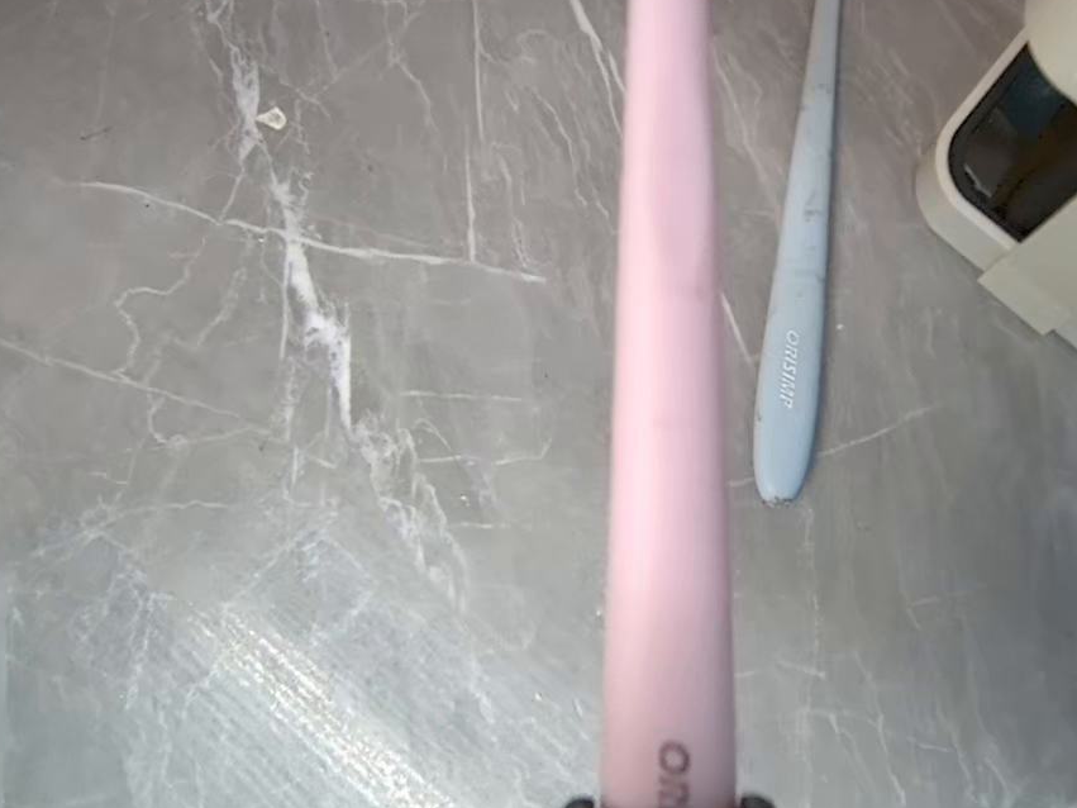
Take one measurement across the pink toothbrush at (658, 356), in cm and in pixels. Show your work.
Real size: about 1.2 cm
Endpoints: (615, 356), (722, 356)
Size in the image = 722 - 615 = 107 px
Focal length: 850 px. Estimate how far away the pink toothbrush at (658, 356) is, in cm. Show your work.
Distance from the camera = focal length * real size / size in the image = 850 * 1.2 / 107 = 9.5 cm
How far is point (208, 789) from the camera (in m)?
0.215
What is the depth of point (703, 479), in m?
0.095
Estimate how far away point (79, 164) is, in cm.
24.3
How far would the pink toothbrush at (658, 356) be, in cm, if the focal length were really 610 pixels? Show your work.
Distance from the camera = focal length * real size / size in the image = 610 * 1.2 / 107 = 6.8 cm
